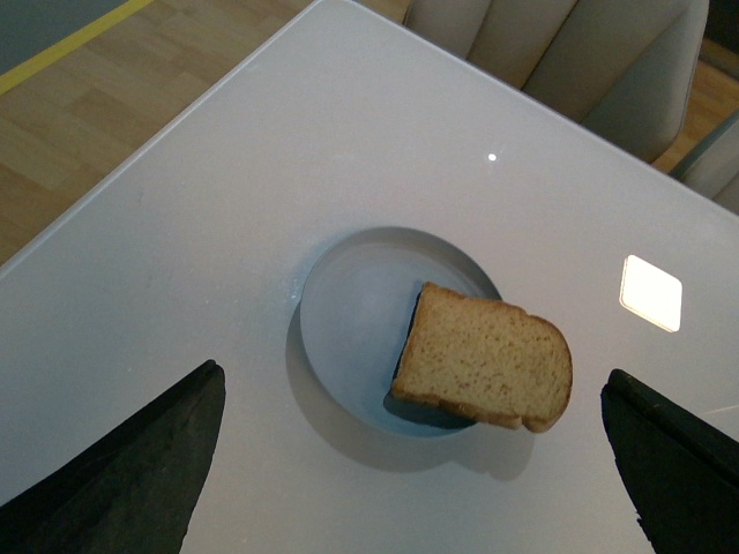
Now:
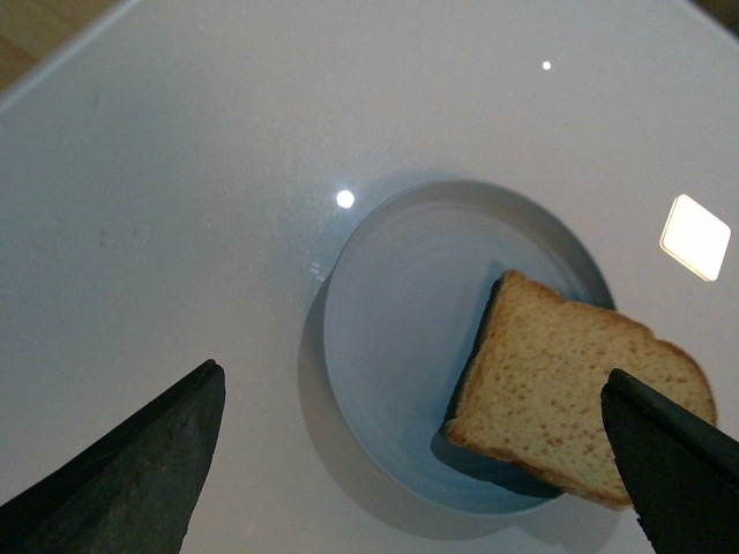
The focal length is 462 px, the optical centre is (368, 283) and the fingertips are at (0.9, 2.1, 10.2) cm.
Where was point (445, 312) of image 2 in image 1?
[385, 314]
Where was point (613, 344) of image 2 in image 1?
[499, 321]
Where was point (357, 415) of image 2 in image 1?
[330, 386]
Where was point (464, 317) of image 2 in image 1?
[399, 316]
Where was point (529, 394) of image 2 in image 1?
[445, 357]
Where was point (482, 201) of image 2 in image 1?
[404, 240]
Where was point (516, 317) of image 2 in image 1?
[432, 311]
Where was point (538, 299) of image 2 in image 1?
[447, 298]
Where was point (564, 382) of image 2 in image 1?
[468, 348]
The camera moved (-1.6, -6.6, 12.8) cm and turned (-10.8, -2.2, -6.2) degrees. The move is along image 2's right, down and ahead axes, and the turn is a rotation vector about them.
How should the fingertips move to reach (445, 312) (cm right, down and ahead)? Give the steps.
In image 1: (385, 314)
Lens distortion: small
With the camera's turn undone = (385, 314) rotated by (10.8, 2.2, 6.2) degrees = (404, 229)
Disparity in y = 229 - 312 = -83 px
Pixels from centre = 229 - 283 = -54 px
Depth = (focal length * move down - pixels from centre * move ahead) / disparity = (462 * (-6.6) - (-54) * 12.8) / (-83) = (-3049.2 - (-691.2)) / (-83) = -2358 / (-83) = 28.4 cm
Right of the camera = (x - centre x) * depth / focal length = (445 - 368) * 28.4 / 462 = 4.7 cm
Down from the camera = (y - centre y) * depth / focal length = (312 - 283) * 28.4 / 462 = 1.8 cm
From the fingertips = (right, down, depth) - fingertips = (4.7, 1.8, 28.4) - (0.9, 2.1, 10.2) = (3.8, -0.3, 18.2) cm
Between the fingers? no
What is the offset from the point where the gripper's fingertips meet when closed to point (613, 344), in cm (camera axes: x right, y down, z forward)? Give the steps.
In image 1: (499, 321)
Lens distortion: small
With the camera's turn undone = (499, 321) rotated by (10.8, 2.2, 6.2) degrees = (518, 249)
Disparity in x = 518 - 613 = -95 px
Pixels from centre = 518 - 368 = 150 px
Depth = (focal length * move right - pixels from centre * move ahead) / disparity = (462 * (-1.6) - 150 * 12.8) / (-95) = (-739.2 - 1920) / (-95) = -2659.2 / (-95) = 28.0 cm
Right of the camera: about 15.0 cm
Down from the camera: about 3.8 cm
From the fingertips = (right, down, depth) - fingertips = (15.0, 3.8, 28.0) - (0.9, 2.1, 10.2) = (14.1, 1.7, 17.8) cm
Between the fingers? no
